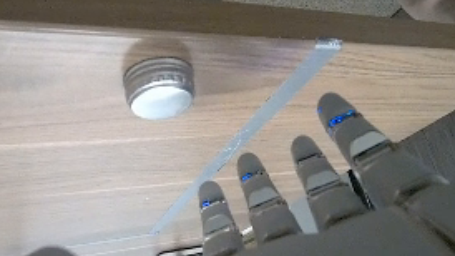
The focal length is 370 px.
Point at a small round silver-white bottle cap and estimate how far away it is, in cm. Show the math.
Pixel: (160, 85)
Opposite edges: (125, 88), (193, 88)
Size in the image = 193 − 125 = 68 px
Physical size ≈ 3.6 cm
Distance = focal length × physical size / size in the image = 370 × 3.6 / 68 = 19.6 cm
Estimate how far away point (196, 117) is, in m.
0.259
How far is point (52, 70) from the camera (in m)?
0.183
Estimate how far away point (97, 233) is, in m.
0.507
